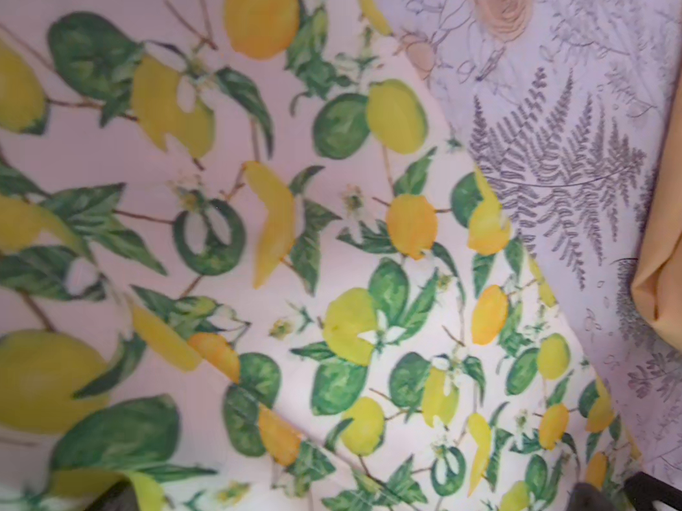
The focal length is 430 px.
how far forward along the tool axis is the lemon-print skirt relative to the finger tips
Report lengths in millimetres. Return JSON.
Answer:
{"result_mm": 41}
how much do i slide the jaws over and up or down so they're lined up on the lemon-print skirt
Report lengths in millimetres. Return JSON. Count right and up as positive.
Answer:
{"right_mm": -56, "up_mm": 41}
